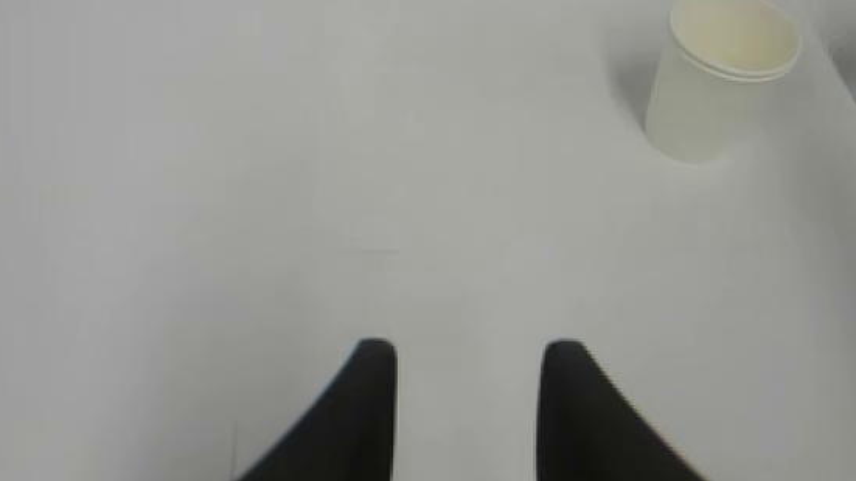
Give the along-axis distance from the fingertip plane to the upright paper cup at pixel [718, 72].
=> 0.304 m
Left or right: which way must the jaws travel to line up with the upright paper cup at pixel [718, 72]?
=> right
